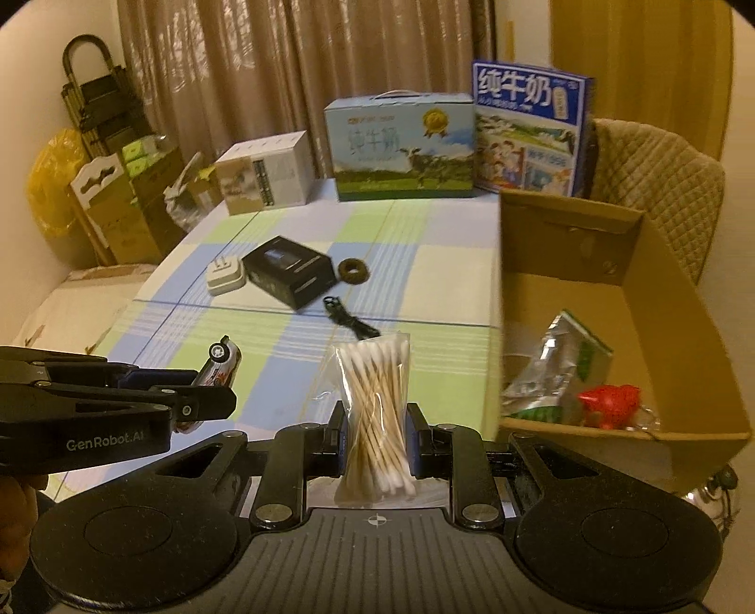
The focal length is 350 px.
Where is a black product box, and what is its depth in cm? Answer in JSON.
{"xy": [295, 274], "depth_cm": 45.7}
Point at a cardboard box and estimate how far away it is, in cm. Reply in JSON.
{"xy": [263, 173], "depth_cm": 64.4}
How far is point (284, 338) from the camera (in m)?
0.438
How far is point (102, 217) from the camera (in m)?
1.022
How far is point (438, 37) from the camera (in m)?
1.062
